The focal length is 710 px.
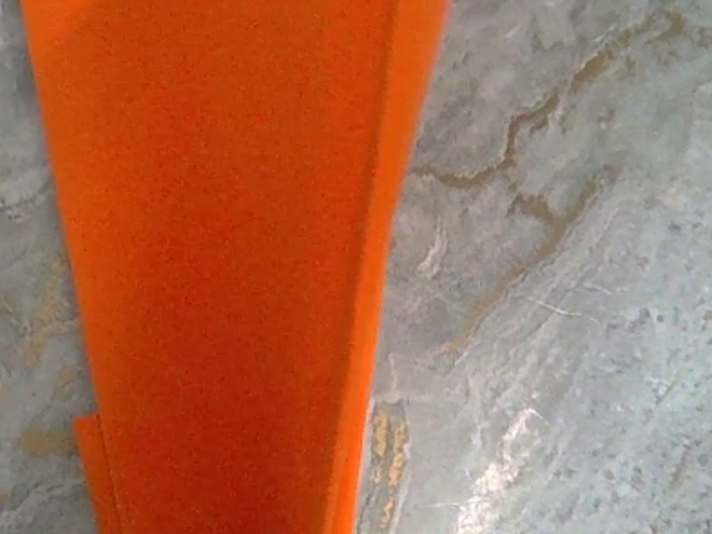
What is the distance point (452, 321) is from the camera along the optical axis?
0.369 feet

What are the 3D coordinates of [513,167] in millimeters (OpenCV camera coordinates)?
(26, -16, 124)

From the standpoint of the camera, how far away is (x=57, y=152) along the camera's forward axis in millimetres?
97

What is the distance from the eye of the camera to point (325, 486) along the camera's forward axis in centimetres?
9.5

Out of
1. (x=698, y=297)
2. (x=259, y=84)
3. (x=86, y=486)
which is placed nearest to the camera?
(x=86, y=486)

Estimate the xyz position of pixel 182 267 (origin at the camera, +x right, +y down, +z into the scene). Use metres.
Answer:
(-0.024, 0.000, 0.097)

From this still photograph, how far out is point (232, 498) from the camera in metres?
0.091

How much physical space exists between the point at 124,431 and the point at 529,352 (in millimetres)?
64

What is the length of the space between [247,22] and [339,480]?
2.75 inches

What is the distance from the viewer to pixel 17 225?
0.094 metres

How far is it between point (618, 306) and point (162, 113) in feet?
0.263

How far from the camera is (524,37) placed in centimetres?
13.2

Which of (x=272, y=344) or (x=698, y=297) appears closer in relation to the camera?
(x=272, y=344)

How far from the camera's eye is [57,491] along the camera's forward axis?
8.7cm

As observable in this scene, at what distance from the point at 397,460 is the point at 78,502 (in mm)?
45

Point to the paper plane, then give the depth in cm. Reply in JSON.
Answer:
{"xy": [238, 214], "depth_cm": 10.2}

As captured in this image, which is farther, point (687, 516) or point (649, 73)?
point (649, 73)

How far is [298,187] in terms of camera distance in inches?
4.19
